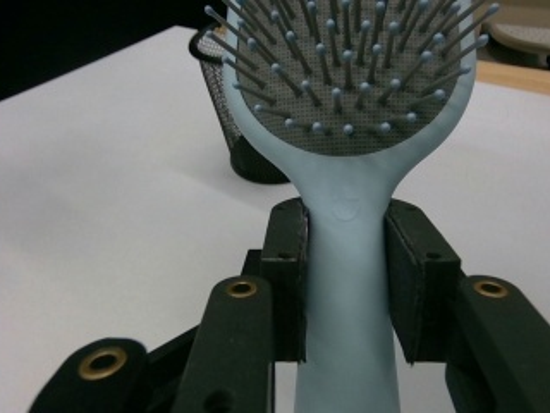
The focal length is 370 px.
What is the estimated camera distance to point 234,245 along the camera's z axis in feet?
0.80

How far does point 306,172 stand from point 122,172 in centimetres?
27.8

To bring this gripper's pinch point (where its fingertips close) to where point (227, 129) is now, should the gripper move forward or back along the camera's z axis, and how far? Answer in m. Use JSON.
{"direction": "forward", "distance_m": 0.159}

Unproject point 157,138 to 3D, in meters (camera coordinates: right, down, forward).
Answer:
(-0.109, -0.064, 0.361)

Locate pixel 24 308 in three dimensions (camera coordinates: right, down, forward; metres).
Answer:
(-0.148, 0.061, 0.237)

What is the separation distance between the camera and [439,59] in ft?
0.26

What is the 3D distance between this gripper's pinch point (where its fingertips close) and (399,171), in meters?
0.03

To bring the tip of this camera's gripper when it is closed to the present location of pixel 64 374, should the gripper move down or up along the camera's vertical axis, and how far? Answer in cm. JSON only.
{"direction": "down", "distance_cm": 1.7}

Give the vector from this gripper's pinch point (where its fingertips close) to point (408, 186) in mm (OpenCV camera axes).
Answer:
(75, -20, 146)

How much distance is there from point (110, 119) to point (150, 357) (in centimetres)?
38.9

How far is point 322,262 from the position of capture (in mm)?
84

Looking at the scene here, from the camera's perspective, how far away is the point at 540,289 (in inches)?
7.25

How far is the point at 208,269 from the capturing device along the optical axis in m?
0.23

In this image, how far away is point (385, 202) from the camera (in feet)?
0.28

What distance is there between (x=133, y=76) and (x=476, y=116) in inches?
15.75

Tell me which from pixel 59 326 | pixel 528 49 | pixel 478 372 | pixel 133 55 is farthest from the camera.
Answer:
pixel 528 49

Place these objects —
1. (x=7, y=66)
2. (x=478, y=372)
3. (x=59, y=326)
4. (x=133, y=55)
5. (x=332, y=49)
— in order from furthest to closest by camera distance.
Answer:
(x=7, y=66), (x=133, y=55), (x=59, y=326), (x=332, y=49), (x=478, y=372)

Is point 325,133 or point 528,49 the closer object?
point 325,133

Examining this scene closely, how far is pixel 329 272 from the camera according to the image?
0.272 feet

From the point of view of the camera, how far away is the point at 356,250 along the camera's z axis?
0.271 ft

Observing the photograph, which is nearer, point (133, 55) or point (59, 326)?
point (59, 326)

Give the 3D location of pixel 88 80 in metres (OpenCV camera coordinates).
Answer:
(-0.233, -0.159, 0.492)

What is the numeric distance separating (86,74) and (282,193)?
0.38 metres

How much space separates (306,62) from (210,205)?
205 millimetres

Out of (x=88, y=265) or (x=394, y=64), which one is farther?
(x=88, y=265)

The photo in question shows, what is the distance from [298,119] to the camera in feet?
0.28

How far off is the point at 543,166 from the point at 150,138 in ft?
1.08
